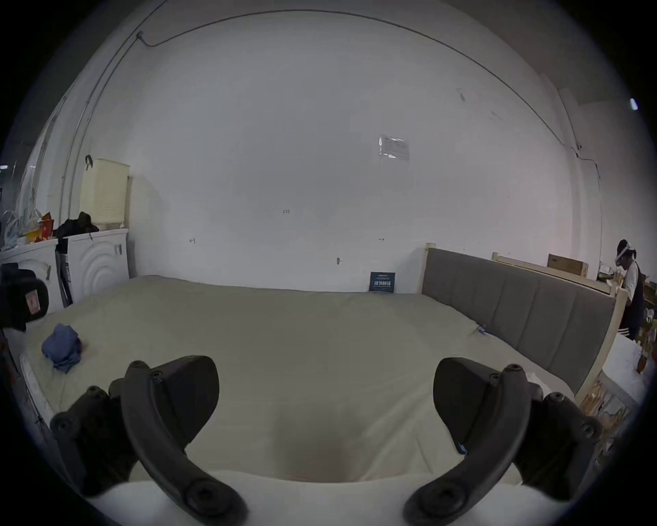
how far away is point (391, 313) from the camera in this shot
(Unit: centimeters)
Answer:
The depth is 85.6 cm.
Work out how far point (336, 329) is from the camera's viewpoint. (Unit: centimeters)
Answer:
Maybe 69.9 cm.
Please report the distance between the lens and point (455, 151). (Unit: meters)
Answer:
Approximately 1.150 m.
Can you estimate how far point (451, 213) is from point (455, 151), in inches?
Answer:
It comes to 20.6 in.
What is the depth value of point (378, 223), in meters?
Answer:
Estimated at 1.191 m.
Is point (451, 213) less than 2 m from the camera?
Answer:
Yep
